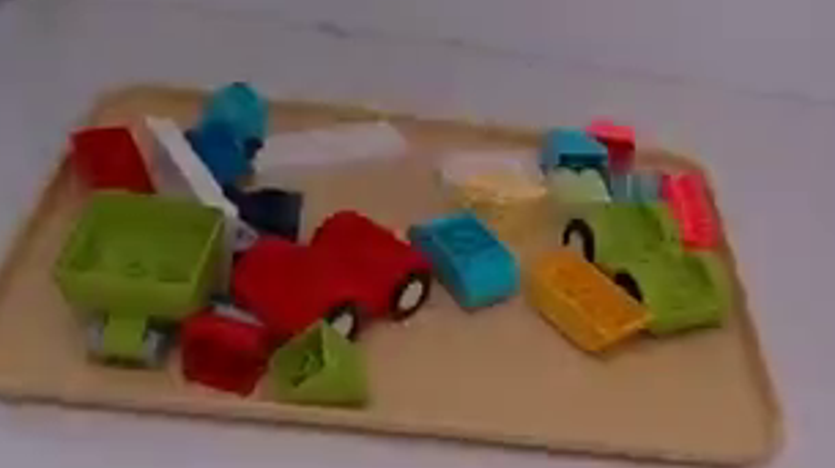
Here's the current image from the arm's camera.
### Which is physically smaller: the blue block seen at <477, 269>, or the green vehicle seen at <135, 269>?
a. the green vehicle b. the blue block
b

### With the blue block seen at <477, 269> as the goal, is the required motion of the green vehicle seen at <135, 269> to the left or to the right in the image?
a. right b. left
a

